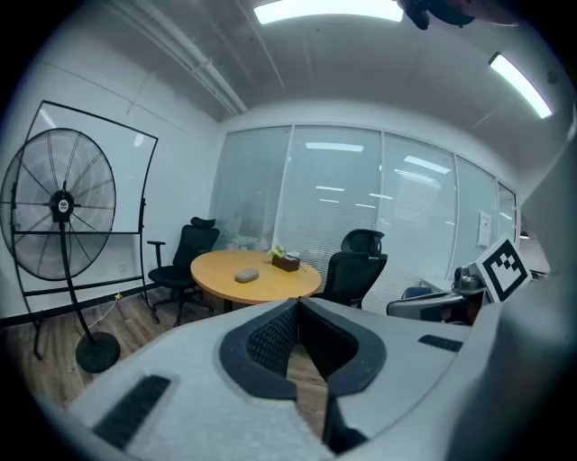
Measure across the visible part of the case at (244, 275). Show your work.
Actual span ≈ 14.7 cm
Edges: (234, 278), (259, 272)
Span in the image = √((259 − 234)² + (278 − 272)²) = 26 px
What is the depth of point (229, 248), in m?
1.18
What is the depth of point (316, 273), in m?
1.07
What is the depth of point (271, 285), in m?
0.74
